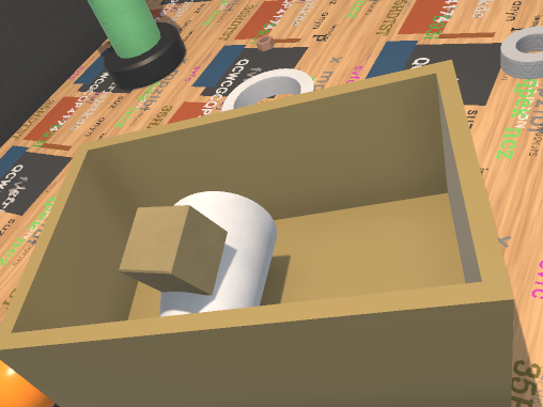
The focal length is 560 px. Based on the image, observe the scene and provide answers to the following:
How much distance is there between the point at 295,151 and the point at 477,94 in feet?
0.697

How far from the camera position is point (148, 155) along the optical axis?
46.5cm

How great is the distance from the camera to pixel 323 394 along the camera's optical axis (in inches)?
13.59

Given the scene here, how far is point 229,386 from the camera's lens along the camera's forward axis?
0.346 m

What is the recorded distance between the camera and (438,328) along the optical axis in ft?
0.930

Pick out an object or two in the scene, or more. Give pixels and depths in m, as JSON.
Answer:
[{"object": "cube", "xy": [174, 249], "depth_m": 0.339}]

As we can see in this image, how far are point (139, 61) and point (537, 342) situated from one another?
58.1 cm

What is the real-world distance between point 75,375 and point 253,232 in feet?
0.519

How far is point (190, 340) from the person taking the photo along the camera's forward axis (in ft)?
1.014

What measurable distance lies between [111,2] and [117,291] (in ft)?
1.335

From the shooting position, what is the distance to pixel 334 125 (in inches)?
17.03

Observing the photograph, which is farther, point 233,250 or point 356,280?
point 356,280

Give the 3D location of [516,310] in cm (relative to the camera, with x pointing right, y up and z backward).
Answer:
(16.6, -7.3, -38.8)

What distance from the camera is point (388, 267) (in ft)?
1.441

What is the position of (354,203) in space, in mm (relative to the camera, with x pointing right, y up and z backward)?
(71, 0, -490)

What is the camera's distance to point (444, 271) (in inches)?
16.62
